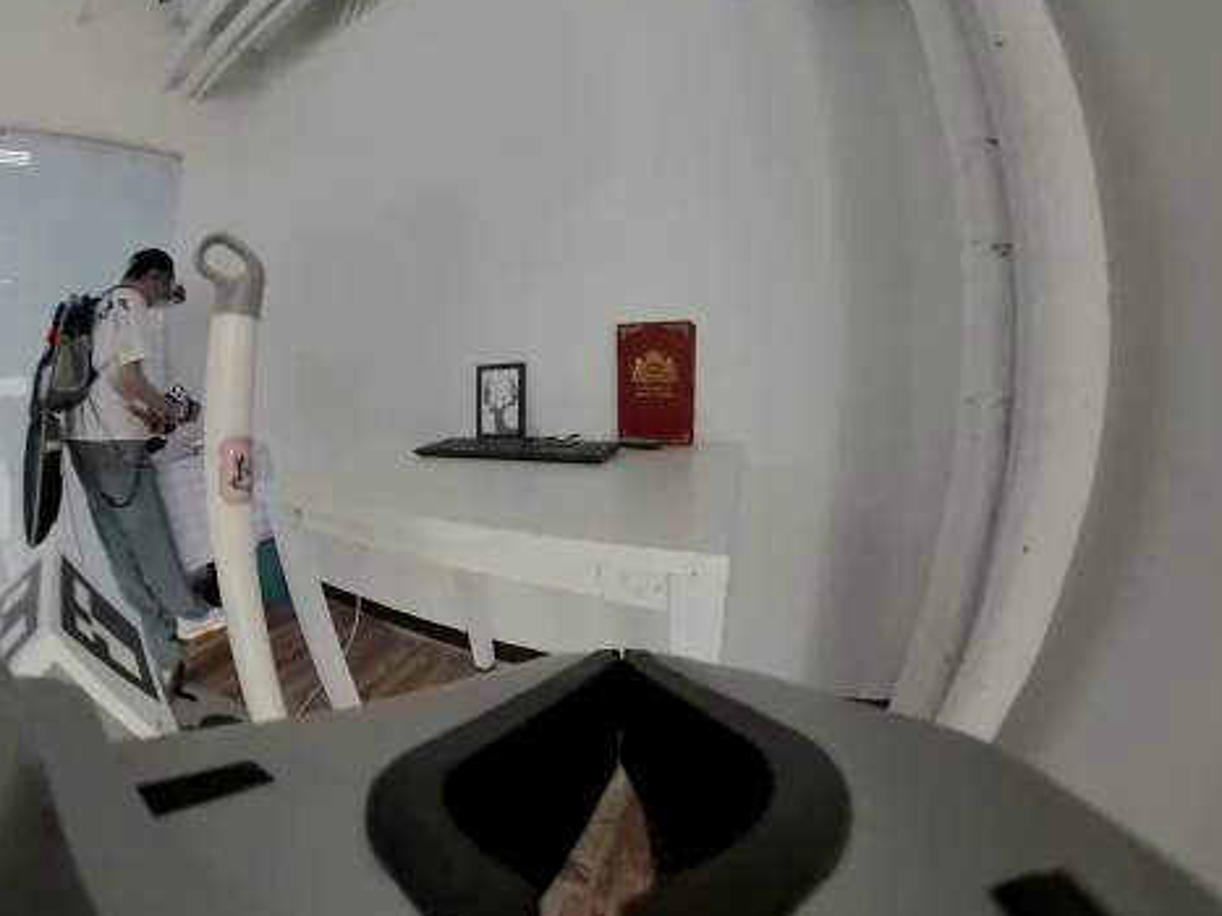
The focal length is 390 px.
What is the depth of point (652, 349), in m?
0.843
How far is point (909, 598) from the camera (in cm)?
80.7
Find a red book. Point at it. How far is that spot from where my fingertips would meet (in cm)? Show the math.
Where the fingertips would meet: pixel (606, 648), depth ≈ 10.7 cm
Red book: pixel (655, 378), depth ≈ 85.4 cm
Forward = object depth - fingertip depth = 85.4 - 10.7 = 74.7 cm
Right of the fingertips ≈ 6.1 cm
Down from the fingertips ≈ -23.7 cm
Total distance = √(forward² + right² + down²) = √(74.7² + 6.1² + (-23.7)²) = 78.6 cm
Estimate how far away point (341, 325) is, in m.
1.161
